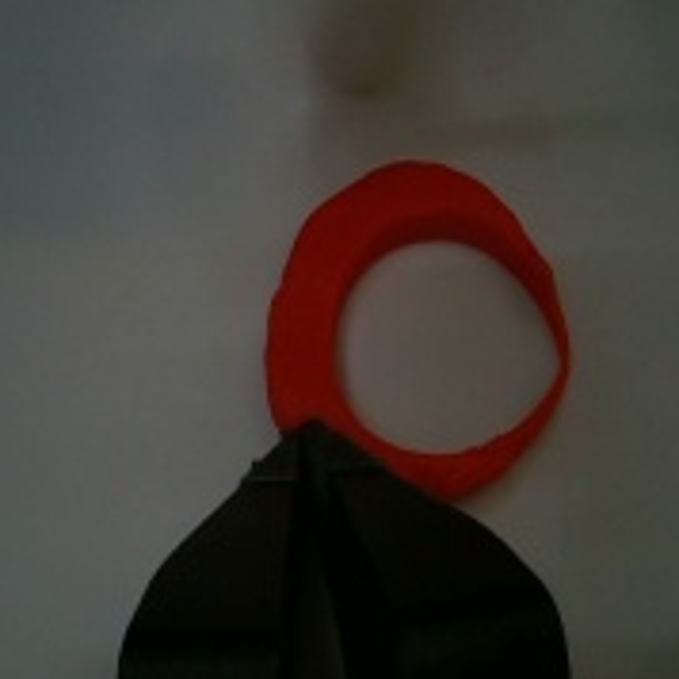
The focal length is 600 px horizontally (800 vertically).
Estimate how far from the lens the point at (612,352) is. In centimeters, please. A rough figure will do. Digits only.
15
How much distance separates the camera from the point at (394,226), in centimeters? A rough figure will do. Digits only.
16
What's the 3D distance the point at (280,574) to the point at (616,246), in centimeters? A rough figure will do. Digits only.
12
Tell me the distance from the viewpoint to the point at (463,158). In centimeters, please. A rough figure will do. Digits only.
17
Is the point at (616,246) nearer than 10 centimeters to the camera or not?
No.
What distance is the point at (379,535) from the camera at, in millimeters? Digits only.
93
